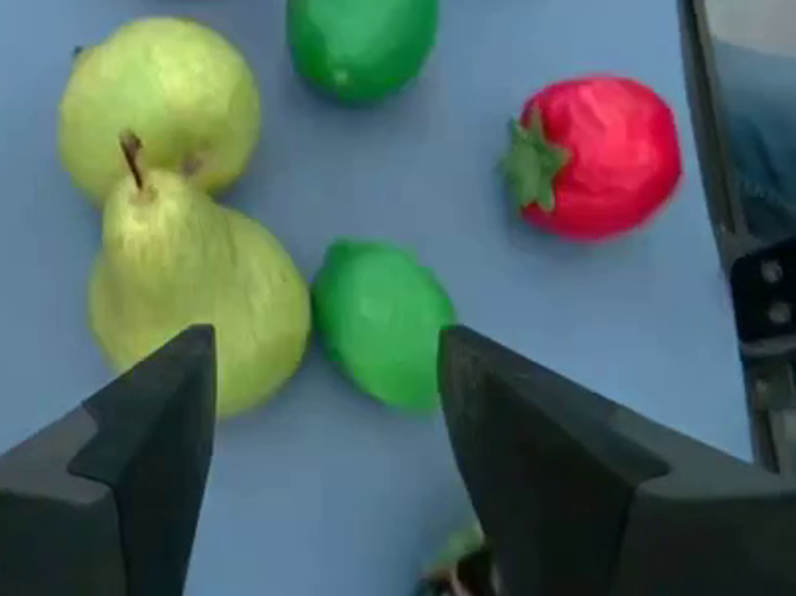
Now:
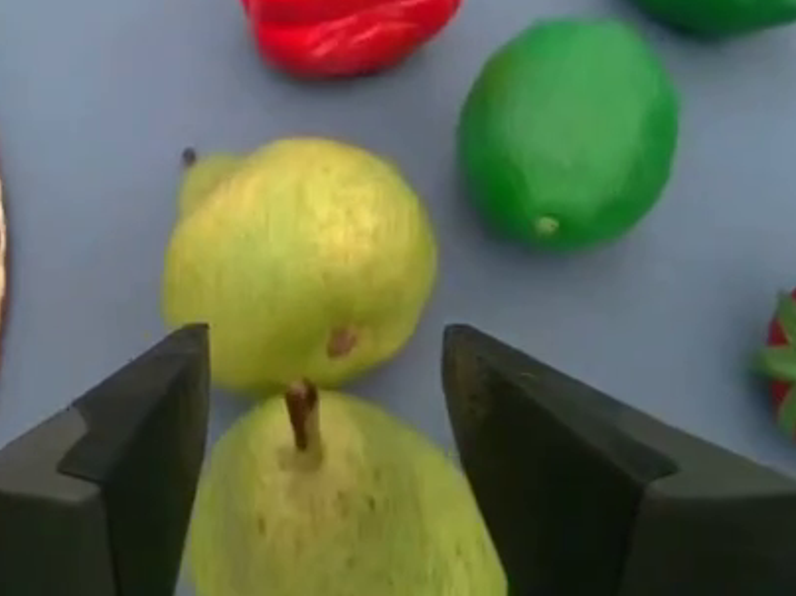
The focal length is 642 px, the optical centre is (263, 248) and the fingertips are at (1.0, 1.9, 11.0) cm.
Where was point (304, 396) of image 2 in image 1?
[132, 144]
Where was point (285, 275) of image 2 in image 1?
[139, 109]
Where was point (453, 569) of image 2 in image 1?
[259, 281]
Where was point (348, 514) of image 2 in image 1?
[172, 227]
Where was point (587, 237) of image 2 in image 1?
[372, 82]
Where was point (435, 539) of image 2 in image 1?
[244, 260]
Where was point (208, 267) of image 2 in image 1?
[85, 111]
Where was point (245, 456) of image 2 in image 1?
[111, 206]
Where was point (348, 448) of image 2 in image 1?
[173, 191]
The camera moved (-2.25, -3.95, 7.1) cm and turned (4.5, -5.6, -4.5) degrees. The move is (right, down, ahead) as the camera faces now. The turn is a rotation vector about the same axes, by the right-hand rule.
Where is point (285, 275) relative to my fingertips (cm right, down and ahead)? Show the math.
Match in image 1: (139, 109)
Lens distortion: small
Without the rotation = (139, 109) rotated by (-4.5, 5.6, 4.5) degrees = (213, 156)
Shift in y = 156 - 275 = -119 px
Pixels from centre = 156 - 248 = -92 px
Depth = (focal length * move down - pixels from centre * move ahead) / shift = (642 * (-3.95) - (-92) * 7.1) / (-119) = (-2535.9 - (-653.2)) / (-119) = -1882.7 / (-119) = 15.8 cm
Right of the camera = (x - centre x) * depth / focal length = (285 - 263) * 15.8 / 642 = 0.5 cm
Down from the camera = (y - centre y) * depth / focal length = (275 - 248) * 15.8 / 642 = 0.7 cm
From the fingertips = (right, down, depth) - fingertips = (0.5, 0.7, 15.8) - (1.0, 1.9, 11.0) = (-0.5, -1.2, 4.8) cm
Would the fingertips close on that exact spot? no
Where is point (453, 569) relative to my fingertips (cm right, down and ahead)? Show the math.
Match in image 1: (259, 281)
Lens distortion: small
Without the rotation = (259, 281) rotated by (-4.5, 5.6, 4.5) degrees = (317, 334)
Shift in y = 334 - 569 = -235 px
Pixels from centre = 334 - 248 = 86 px
Depth = (focal length * move down - pixels from centre * move ahead) / shift = (642 * (-3.95) - 86 * 7.1) / (-235) = (-2535.9 - 610.6) / (-235) = -3146.5 / (-235) = 13.4 cm
Right of the camera = (x - centre x) * depth / focal length = (453 - 263) * 13.4 / 642 = 4.0 cm
Down from the camera = (y - centre y) * depth / focal length = (569 - 248) * 13.4 / 642 = 6.7 cm
From the fingertips = (right, down, depth) - fingertips = (4.0, 6.7, 13.4) - (1.0, 1.9, 11.0) = (3.0, 4.8, 2.4) cm
Would the fingertips close on that exact spot? no
